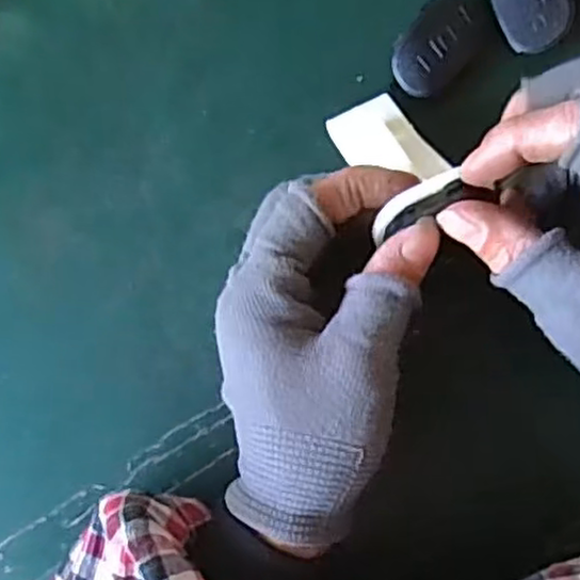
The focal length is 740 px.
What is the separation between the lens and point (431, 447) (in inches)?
22.15

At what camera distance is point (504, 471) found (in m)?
0.561

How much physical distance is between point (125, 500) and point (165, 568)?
0.129 ft

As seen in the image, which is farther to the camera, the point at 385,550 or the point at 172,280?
the point at 385,550

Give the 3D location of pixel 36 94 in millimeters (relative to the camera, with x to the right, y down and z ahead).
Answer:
(-121, -93, 358)

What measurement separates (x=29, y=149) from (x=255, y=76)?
4.45 inches

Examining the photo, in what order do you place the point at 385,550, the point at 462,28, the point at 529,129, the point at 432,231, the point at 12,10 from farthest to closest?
the point at 385,550 → the point at 12,10 → the point at 462,28 → the point at 432,231 → the point at 529,129

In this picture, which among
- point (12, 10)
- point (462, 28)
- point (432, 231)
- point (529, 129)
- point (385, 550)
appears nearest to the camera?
point (529, 129)

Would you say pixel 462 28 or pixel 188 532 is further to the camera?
pixel 462 28

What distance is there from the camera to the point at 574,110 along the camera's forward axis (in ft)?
0.765

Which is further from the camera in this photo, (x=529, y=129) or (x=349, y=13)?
(x=349, y=13)

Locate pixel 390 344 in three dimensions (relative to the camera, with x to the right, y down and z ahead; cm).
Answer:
(3.5, 1.9, 25.7)

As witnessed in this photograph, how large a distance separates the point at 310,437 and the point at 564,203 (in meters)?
0.124

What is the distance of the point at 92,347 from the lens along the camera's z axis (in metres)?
0.346

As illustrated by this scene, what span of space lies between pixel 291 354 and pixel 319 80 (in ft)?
0.476

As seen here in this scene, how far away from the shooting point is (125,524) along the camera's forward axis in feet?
0.871

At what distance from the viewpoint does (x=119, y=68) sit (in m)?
0.355

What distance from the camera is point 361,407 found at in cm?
25.0

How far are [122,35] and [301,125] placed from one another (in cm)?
9.7

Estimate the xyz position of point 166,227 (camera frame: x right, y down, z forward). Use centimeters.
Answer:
(-5.6, -2.8, 34.0)

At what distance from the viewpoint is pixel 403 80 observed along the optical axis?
328mm

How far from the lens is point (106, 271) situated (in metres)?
0.343

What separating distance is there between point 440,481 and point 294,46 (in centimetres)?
35.3
